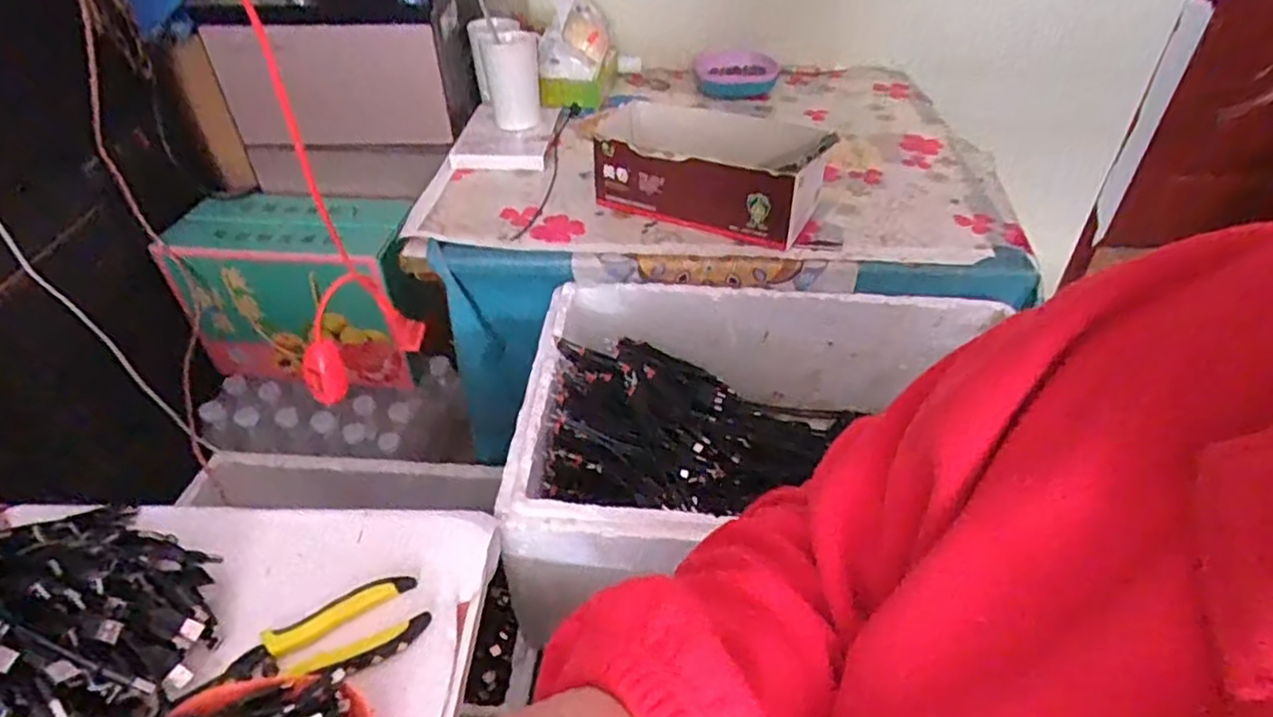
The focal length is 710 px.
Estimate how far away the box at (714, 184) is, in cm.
85.4
